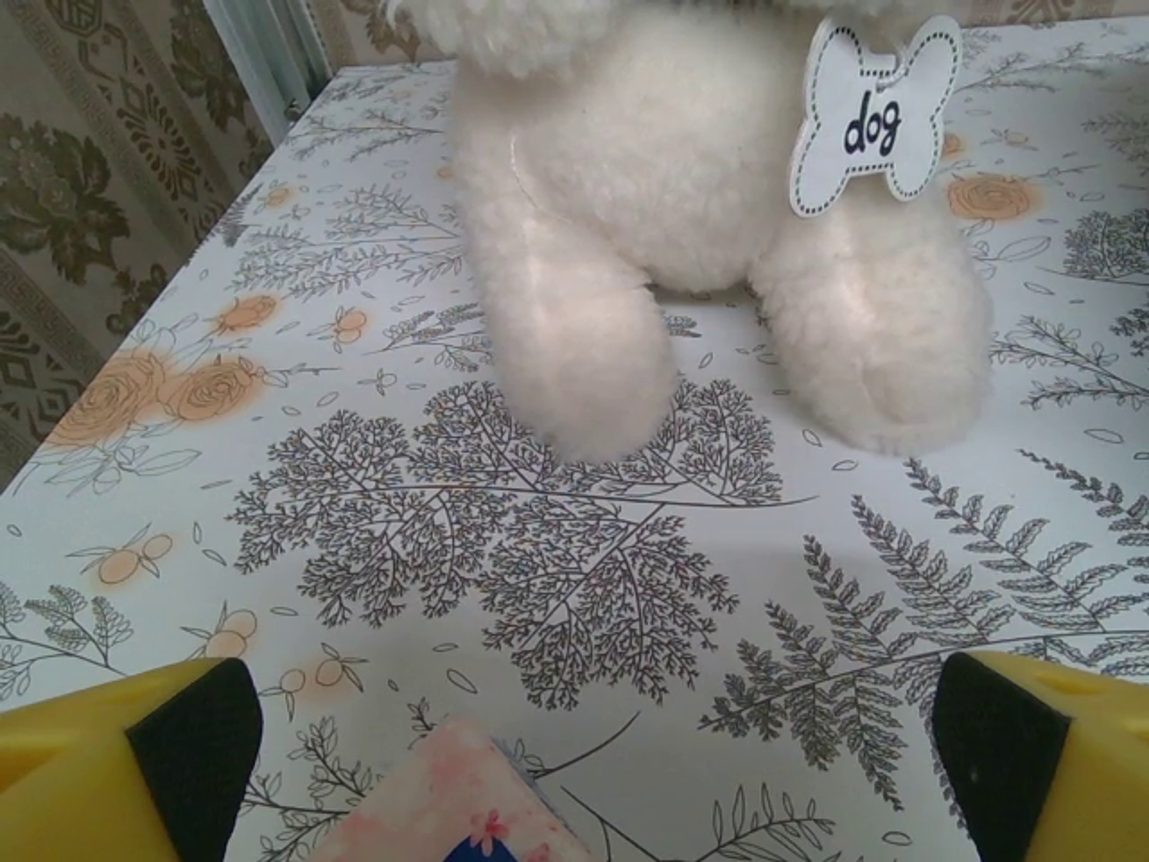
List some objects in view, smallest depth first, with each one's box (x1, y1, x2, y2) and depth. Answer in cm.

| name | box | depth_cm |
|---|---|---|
| pink floral box | [309, 720, 592, 862] | 12.1 |
| white plush dog | [384, 0, 991, 462] | 14.2 |

